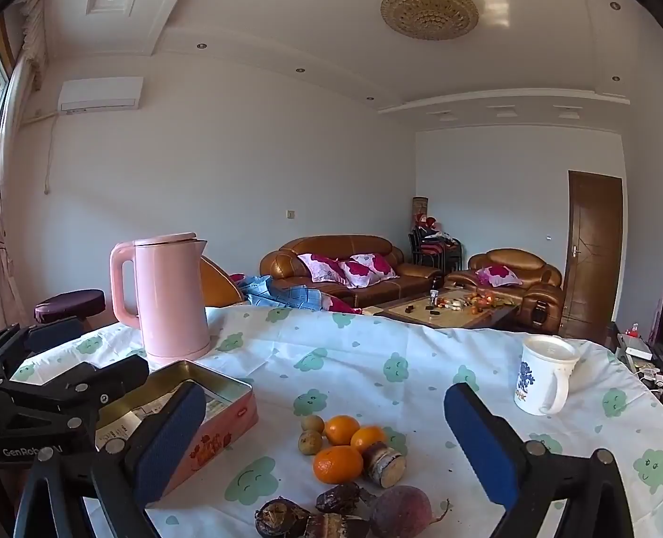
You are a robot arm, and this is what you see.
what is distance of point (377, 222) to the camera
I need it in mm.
Close to 4124 millimeters.
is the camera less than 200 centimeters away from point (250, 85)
no
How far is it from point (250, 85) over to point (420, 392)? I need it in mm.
I get 3229 millimeters.
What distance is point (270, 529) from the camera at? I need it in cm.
I'd say 15 centimeters.
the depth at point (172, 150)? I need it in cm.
Roughly 218 centimeters from the viewpoint.
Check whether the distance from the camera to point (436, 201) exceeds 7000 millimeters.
no
